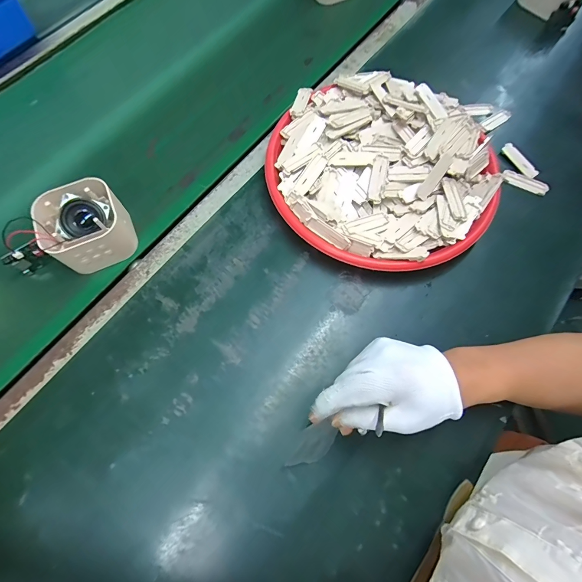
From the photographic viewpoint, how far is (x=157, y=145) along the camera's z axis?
19.05 inches

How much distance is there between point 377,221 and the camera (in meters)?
0.40

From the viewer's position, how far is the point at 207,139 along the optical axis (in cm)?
48.8

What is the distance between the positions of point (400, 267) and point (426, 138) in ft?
0.58

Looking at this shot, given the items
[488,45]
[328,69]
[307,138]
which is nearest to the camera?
[307,138]

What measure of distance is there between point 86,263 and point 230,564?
0.35m

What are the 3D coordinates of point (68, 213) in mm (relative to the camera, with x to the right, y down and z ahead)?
(-265, -93, 391)

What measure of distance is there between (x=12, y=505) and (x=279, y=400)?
268 mm

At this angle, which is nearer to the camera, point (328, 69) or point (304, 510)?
point (304, 510)

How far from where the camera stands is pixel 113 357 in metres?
0.36

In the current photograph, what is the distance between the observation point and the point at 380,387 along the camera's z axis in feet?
0.87

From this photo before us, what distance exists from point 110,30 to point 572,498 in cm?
85.1

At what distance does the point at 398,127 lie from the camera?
418 mm

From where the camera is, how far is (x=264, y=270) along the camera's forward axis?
407mm

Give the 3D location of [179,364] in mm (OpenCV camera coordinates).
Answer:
(-123, 80, 361)

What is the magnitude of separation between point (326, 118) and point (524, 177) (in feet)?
0.94

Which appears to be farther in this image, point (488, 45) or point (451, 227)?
point (488, 45)

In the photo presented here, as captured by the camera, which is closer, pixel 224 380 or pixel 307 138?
pixel 224 380

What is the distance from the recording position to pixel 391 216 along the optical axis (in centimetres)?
40.3

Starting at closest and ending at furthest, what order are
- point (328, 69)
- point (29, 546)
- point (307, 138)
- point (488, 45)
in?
point (29, 546), point (307, 138), point (328, 69), point (488, 45)

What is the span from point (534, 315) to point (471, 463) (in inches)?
7.48

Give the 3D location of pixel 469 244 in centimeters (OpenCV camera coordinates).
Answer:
(21.0, -5.5, 38.8)

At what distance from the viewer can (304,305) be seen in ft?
1.27
